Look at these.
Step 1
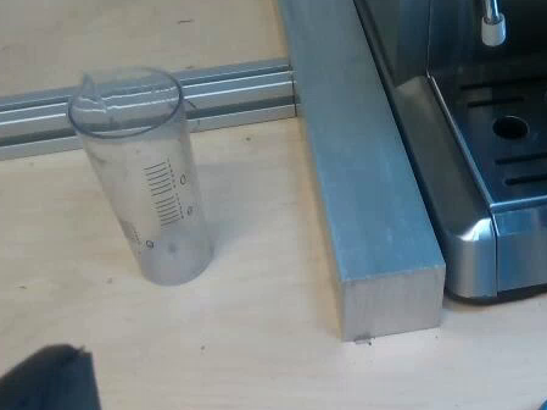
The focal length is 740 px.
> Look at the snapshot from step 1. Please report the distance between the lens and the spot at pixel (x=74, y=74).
55.5 cm
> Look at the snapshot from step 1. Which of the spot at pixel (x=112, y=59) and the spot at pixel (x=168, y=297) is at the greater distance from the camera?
the spot at pixel (x=112, y=59)
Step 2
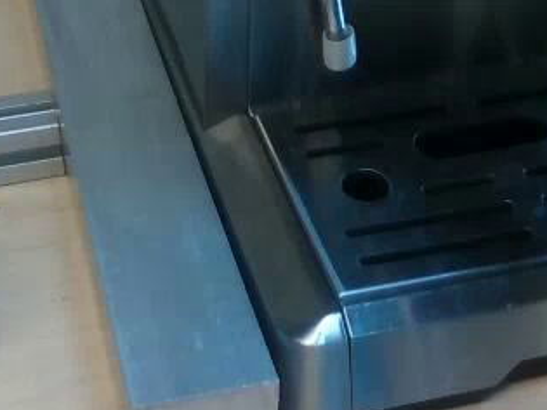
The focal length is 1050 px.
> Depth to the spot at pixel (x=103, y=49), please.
48.3 cm
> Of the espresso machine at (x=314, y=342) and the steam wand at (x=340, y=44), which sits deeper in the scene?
the steam wand
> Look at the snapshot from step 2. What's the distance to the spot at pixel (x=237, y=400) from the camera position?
34.4 cm
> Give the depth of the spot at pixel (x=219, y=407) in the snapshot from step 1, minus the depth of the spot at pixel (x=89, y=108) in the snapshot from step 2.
-9.5 cm
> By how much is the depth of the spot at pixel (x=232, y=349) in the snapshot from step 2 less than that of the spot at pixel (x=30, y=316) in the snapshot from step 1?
5.4 cm
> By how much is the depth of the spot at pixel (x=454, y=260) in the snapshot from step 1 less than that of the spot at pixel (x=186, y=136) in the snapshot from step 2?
8.2 cm
